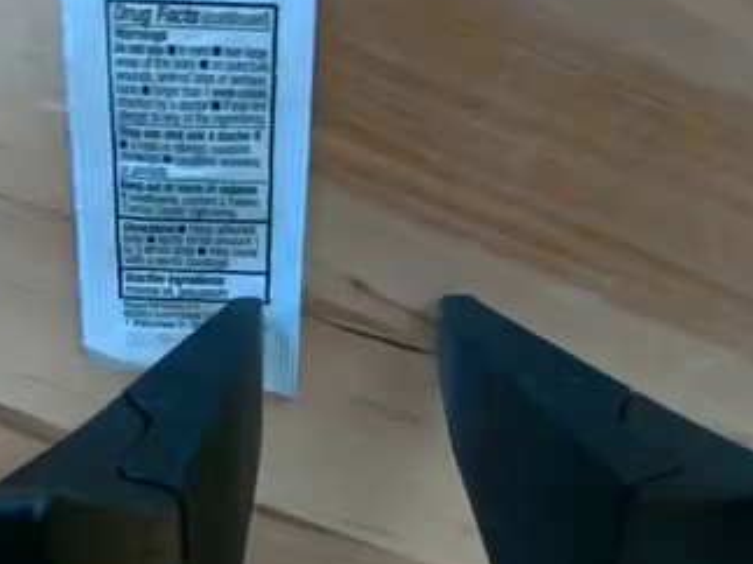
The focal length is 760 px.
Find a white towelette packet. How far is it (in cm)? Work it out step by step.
Pixel: (189, 22)
Edge pixels: (72, 162), (305, 173)
Span in pixels = √((305 - 72)² + (173 - 162)²) = 233 px
True span ≈ 2.9 cm
Depth = focal length × true span / span in pixels = 760 × 2.9 / 233 = 9.5 cm
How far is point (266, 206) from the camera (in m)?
0.10
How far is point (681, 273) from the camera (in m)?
0.10
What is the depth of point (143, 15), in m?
0.09
